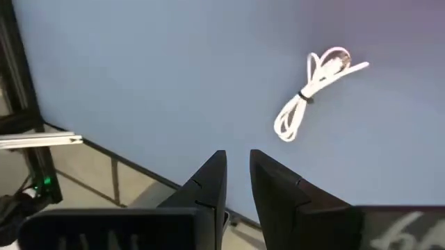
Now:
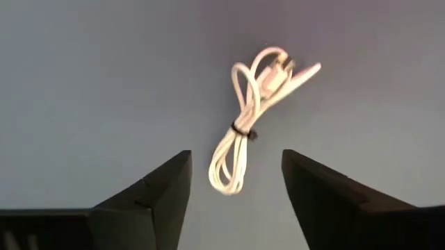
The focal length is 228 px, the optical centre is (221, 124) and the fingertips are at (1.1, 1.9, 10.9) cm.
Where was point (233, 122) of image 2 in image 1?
[300, 89]
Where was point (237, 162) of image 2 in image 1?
[295, 117]
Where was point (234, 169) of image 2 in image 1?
[292, 122]
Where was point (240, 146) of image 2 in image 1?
[301, 106]
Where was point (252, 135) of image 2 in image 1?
[311, 100]
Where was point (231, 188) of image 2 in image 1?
[287, 133]
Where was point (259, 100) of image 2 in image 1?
[321, 78]
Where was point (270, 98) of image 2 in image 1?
[329, 78]
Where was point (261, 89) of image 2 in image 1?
[324, 72]
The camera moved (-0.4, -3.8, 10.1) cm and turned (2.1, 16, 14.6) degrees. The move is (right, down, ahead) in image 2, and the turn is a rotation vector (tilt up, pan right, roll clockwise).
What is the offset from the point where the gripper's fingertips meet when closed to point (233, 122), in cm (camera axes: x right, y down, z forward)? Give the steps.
Match in image 1: (300, 89)
Lens distortion: small
Corrected for the turn = (300, 89) rotated by (-2.1, -16, -14.6) degrees = (224, 89)
Disparity in y = 89 − 122 = -33 px
Pixels from centre = 89 − 124 = -35 px
Depth = (focal length × move down − pixels from centre × move ahead) / disparity = (228 × (-3.8) − (-35) × 10.1) / (-33) = (-866.4 − (-353.5)) / (-33) = -512.9 / (-33) = 15.5 cm
Right of the camera = (x − centre x) × depth / focal length = (233 − 221) × 15.5 / 228 = 0.8 cm
Down from the camera = (y − centre y) × depth / focal length = (122 − 124) × 15.5 / 228 = -0.1 cm
From the fingertips = (right, down, depth) − fingertips = (0.8, -0.1, 15.5) − (1.1, 1.9, 10.9) = (-0.3, -2.0, 4.6) cm
Would the fingertips close on that exact spot? no
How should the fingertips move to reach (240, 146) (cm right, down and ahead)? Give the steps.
Match in image 1: (301, 106)
Lens distortion: small
Corrected for the turn = (301, 106) rotated by (-2.1, -16, -14.6) degrees = (229, 104)
Disparity in y = 104 − 146 = -42 px
Pixels from centre = 104 − 124 = -20 px
Depth = (focal length × move down − pixels from centre × move ahead) / disparity = (228 × (-3.8) − (-20) × 10.1) / (-42) = (-866.4 − (-202)) / (-42) = -664.4 / (-42) = 15.8 cm
Right of the camera = (x − centre x) × depth / focal length = (240 − 221) × 15.8 / 228 = 1.3 cm
Down from the camera = (y − centre y) × depth / focal length = (146 − 124) × 15.8 / 228 = 1.5 cm
From the fingertips = (right, down, depth) − fingertips = (1.3, 1.5, 15.8) − (1.1, 1.9, 10.9) = (0.2, -0.4, 4.9) cm
Would the fingertips close on that exact spot? no
